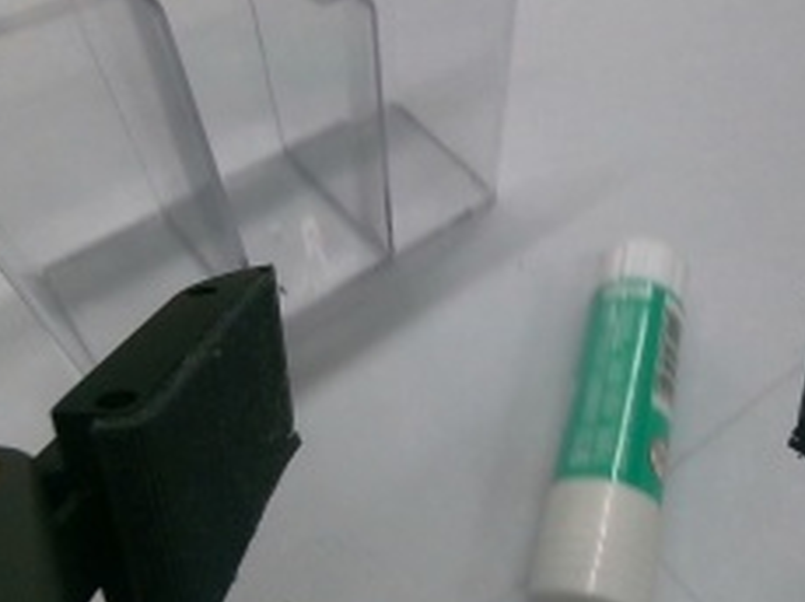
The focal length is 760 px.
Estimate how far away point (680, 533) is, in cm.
18.2
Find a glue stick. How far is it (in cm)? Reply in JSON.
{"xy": [596, 554], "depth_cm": 15.3}
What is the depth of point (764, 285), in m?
0.222
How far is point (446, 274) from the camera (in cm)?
21.8
